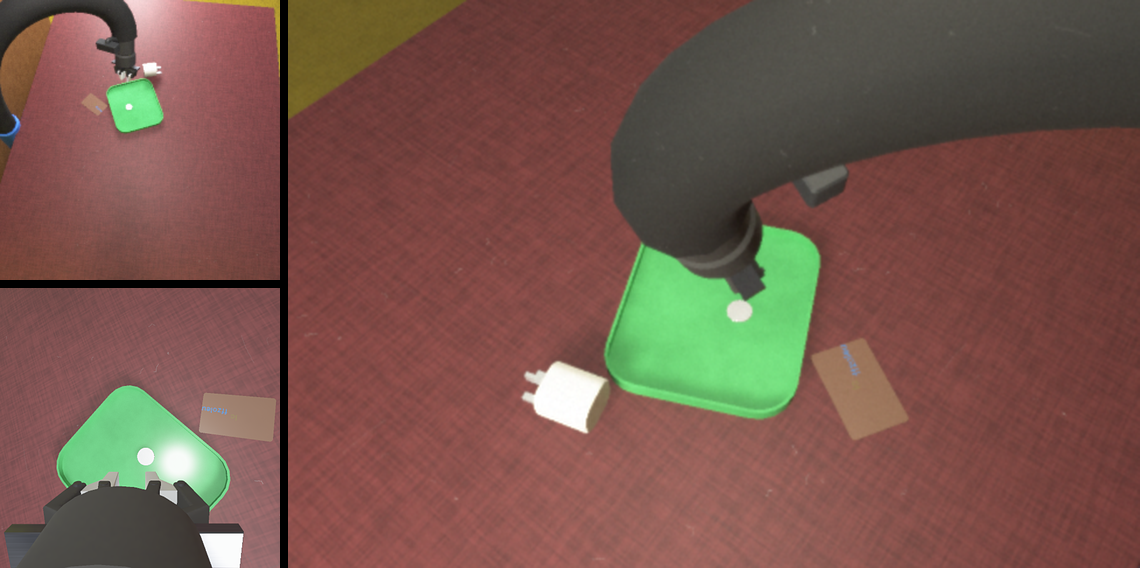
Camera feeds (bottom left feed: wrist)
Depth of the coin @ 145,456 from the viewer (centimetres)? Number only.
26.3
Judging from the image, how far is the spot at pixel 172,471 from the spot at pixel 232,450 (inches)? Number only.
3.1
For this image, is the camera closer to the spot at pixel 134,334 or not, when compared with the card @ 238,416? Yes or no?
no
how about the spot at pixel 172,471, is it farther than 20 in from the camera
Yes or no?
no
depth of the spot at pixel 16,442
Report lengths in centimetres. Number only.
32.4
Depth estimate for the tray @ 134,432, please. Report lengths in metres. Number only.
0.274
